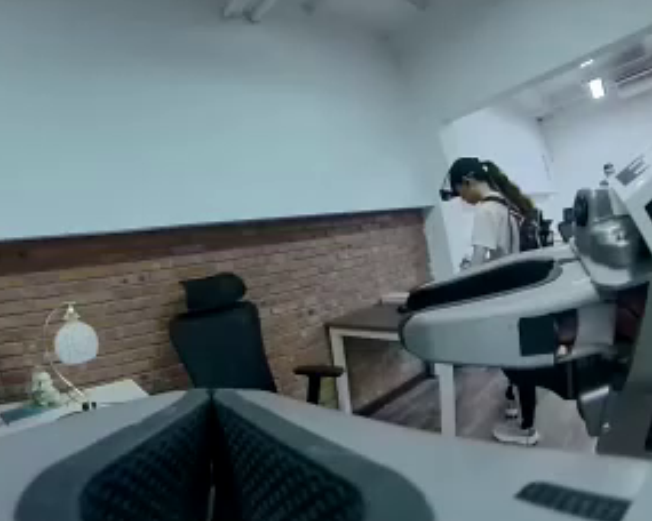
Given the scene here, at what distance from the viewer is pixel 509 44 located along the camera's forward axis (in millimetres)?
2484

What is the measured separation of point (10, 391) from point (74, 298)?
50.3cm

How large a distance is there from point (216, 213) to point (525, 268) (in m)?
1.566

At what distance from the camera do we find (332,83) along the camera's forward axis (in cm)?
238.9

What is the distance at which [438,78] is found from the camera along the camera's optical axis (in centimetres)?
292.3

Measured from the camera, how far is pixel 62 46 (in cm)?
109.2

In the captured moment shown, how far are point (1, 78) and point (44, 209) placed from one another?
2.121 ft

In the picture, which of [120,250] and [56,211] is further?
[120,250]

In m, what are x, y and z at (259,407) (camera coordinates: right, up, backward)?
(-0.018, -0.044, -0.099)

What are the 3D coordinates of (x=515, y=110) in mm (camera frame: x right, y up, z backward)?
(2515, 1809, -4205)

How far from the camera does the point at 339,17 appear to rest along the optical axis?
2.603 meters

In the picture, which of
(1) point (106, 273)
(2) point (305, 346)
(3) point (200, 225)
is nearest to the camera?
(1) point (106, 273)

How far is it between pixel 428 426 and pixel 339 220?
147.8 cm

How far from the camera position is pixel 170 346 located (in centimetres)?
153.1

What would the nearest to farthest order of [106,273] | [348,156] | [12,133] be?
[12,133]
[106,273]
[348,156]

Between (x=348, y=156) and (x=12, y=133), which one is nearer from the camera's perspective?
(x=12, y=133)

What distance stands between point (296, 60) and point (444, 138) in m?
1.542

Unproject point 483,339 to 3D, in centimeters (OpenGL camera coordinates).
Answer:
(7.4, -3.7, -16.5)

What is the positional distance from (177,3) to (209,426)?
2253 millimetres

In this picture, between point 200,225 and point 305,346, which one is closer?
point 200,225

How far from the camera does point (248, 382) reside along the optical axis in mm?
1559

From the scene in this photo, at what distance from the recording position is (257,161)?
1.832 meters

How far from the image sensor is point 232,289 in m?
1.618
